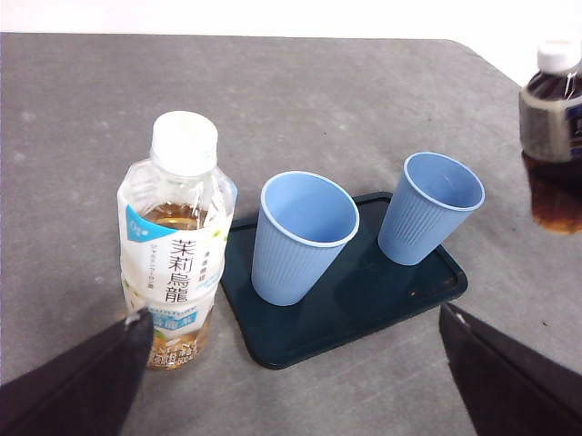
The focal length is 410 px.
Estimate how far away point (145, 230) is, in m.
0.210
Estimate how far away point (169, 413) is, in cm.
30.9
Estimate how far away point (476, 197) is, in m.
0.413
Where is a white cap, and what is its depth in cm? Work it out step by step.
Pixel: (185, 136)
Opposite edges: (182, 175), (185, 111)
Size in the image = √((185 - 182)² + (175 - 111)²) = 64 px
Actual size ≈ 3.3 cm
Depth = focal length · actual size / size in the image = 410 · 3.3 / 64 = 21.1 cm
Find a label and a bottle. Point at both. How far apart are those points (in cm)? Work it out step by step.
Label: pixel (556, 115), depth ≈ 28.9 cm
Bottle: pixel (176, 199), depth ≈ 21.0 cm
Difference in the image plane ≈ 24.9 cm
Depth difference = 28.9 - 21.0 = 7.9 cm
Straight-line distance = √(difference in the image plane² + depth difference²) = √(24.9² + 7.9²) = 26.1 cm
